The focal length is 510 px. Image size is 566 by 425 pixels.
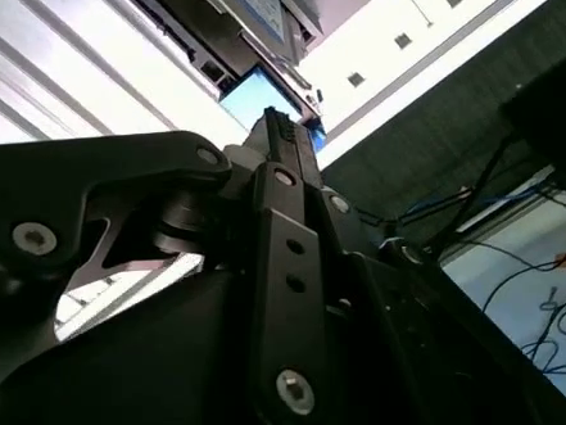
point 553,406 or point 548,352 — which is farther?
point 548,352

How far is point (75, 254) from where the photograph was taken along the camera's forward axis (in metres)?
0.074

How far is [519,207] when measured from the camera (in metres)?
1.308

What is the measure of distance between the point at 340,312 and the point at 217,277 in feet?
0.080

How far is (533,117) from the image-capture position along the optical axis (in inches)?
47.66

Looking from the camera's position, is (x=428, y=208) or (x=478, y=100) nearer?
(x=478, y=100)

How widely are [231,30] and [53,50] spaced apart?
0.211 m

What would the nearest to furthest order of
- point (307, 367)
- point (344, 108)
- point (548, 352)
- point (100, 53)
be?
point (307, 367) → point (100, 53) → point (344, 108) → point (548, 352)

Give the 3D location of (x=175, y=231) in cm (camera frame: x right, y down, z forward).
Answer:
(-2.3, 0.4, 10.9)

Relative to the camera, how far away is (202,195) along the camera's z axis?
0.360 ft

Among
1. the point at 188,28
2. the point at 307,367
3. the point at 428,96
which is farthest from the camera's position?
the point at 428,96

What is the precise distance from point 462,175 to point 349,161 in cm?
30.9

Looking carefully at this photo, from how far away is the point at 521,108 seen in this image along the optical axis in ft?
4.079

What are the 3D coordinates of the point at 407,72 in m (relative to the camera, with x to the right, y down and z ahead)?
(0.086, -0.098, 0.354)

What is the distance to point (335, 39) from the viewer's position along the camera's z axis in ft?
1.103

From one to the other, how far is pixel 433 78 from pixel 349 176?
1017 mm

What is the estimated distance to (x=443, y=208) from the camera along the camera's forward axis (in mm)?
1390

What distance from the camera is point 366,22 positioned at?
1.085 ft

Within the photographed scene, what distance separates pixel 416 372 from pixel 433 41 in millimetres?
308

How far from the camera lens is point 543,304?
4.922ft

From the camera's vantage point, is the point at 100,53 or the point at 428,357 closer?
the point at 428,357

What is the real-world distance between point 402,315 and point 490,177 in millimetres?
1400

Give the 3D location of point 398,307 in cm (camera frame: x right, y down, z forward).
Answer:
(2.0, 1.6, 9.1)
